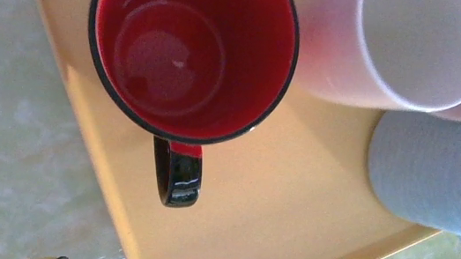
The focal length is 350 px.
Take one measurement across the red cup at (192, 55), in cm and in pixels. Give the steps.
Physical size ≈ 8.7 cm
Opposite edges: (111, 97), (294, 5)
Apparent size = √((294 - 111)² + (97 - 5)²) = 205 px
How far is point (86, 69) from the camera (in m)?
0.211
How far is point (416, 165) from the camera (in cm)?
21.7
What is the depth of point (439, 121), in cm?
20.7
